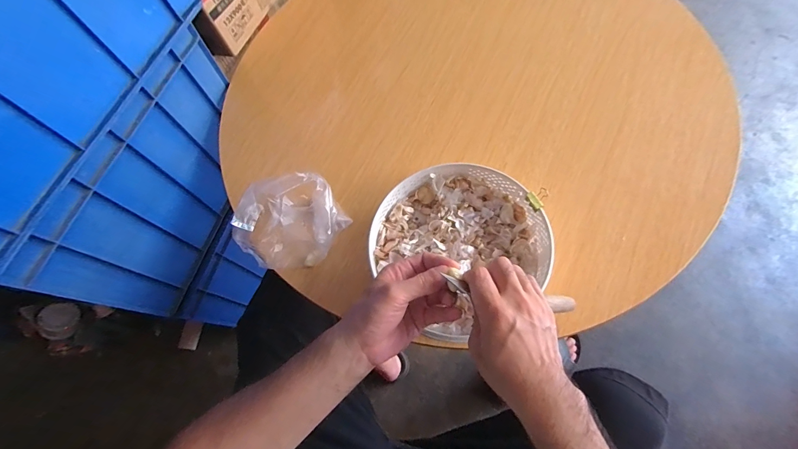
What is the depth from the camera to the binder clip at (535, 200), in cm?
45.2
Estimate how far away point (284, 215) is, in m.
0.435
